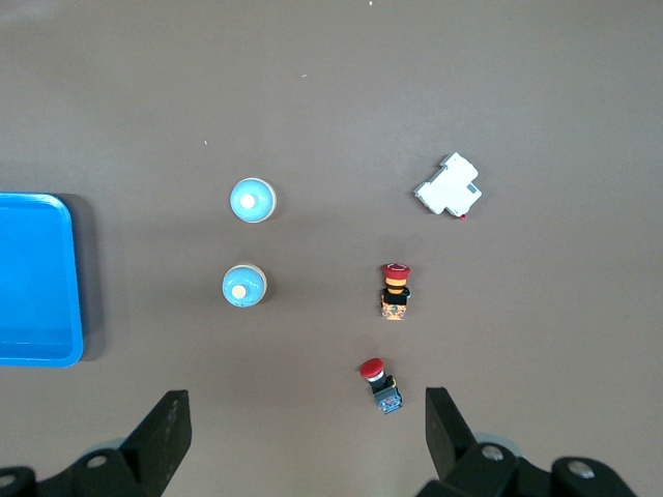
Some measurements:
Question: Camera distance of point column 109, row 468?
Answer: 10.0 centimeters.

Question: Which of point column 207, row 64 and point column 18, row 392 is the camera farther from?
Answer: Point column 18, row 392.

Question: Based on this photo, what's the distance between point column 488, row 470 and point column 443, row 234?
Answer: 50.5 centimeters.

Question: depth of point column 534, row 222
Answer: 57.3 centimeters.

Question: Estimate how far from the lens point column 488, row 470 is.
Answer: 9.7 centimeters.

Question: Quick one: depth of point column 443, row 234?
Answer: 58.1 centimeters.

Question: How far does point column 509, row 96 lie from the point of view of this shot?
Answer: 54.4 centimeters.

